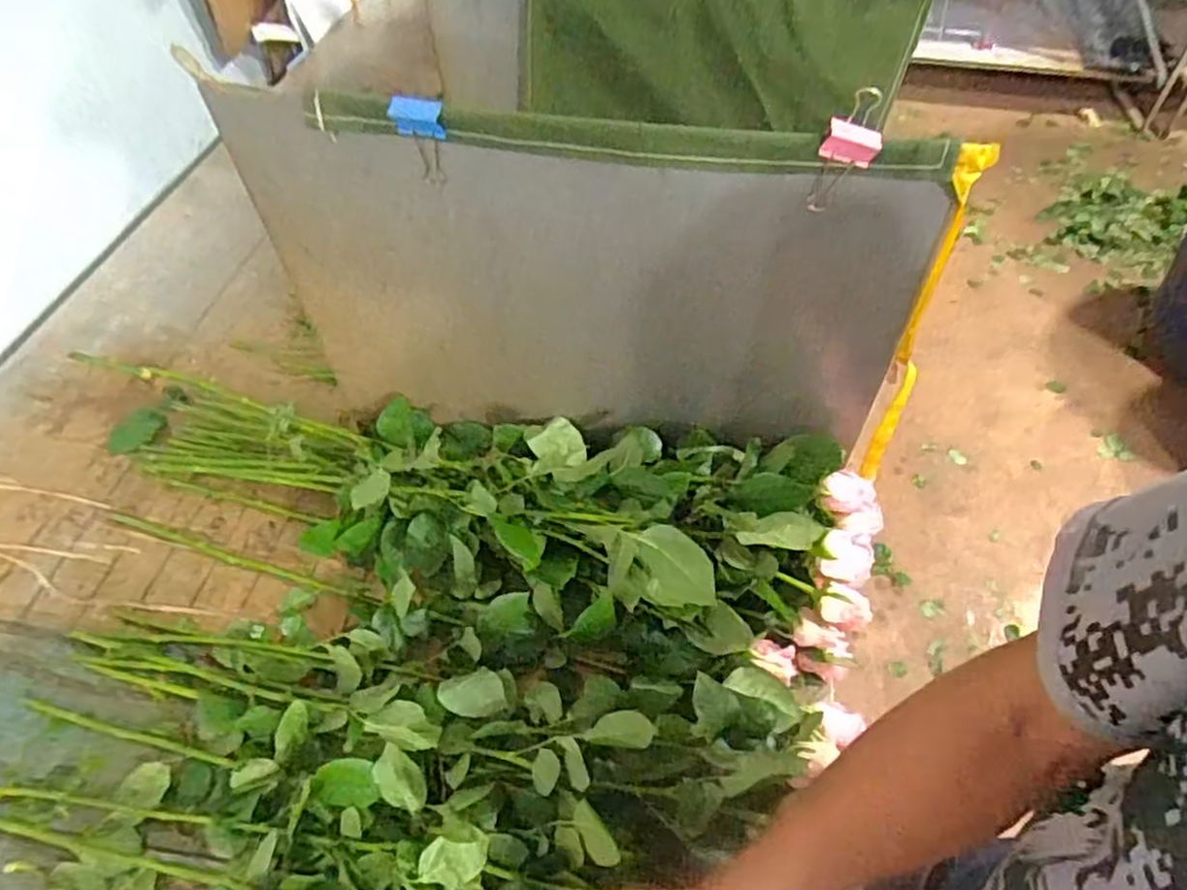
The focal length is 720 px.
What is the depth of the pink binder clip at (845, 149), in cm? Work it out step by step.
Edges: (873, 85), (821, 211)
Actual size ≈ 8.4 cm
Size in pixels = √((873 − 821)² + (211 − 85)²) = 136 px
Depth = focal length × actual size / size in pixels = 720 × 8.4 / 136 = 44.5 cm
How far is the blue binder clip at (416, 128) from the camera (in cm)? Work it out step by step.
Edges: (429, 98), (430, 184)
Actual size ≈ 5.6 cm
Size in pixels = √((430 − 429)² + (184 − 98)²) = 86 px
Depth = focal length × actual size / size in pixels = 720 × 5.6 / 86 = 46.9 cm
